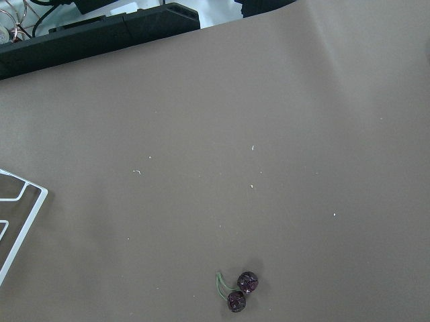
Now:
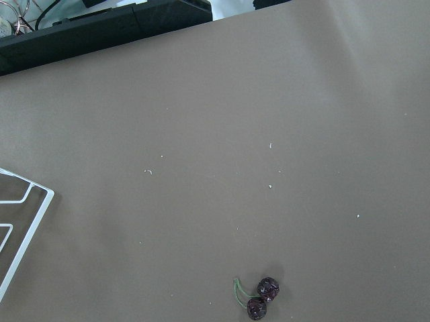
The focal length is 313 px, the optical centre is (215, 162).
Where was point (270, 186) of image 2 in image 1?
[251, 186]
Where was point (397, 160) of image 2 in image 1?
[372, 162]
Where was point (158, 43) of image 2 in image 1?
[148, 50]
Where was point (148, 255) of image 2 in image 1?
[136, 251]
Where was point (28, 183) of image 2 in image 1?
[23, 182]
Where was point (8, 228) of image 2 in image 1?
[4, 224]
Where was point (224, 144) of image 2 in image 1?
[209, 146]
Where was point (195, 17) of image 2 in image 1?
[183, 26]
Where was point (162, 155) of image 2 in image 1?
[150, 157]
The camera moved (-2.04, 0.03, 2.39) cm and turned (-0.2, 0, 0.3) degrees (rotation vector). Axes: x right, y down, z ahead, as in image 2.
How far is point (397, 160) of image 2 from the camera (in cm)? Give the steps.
Same point in image 1: (372, 162)
Lens distortion: small
Corrected for the turn = (372, 162) rotated by (0.2, 0, -0.3) degrees = (372, 160)
Shift in x = 372 − 397 = -25 px
Pixels from centre = 372 − 215 = 157 px
Depth = (focal length × move right − pixels from centre × move ahead) / shift = (313 × (-2.04) − 157 × 2.39) / (-25) = (-638.52 − 375.23) / (-25) = -1013.75 / (-25) = 40.5 cm
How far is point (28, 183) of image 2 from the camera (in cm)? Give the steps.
Same point in image 1: (23, 182)
Lens distortion: small
Corrected for the turn = (23, 182) rotated by (0.2, 0, -0.3) degrees = (23, 182)
Shift in x = 23 − 28 = -5 px, too small to triangulate
Depth ≈ 40.7 cm
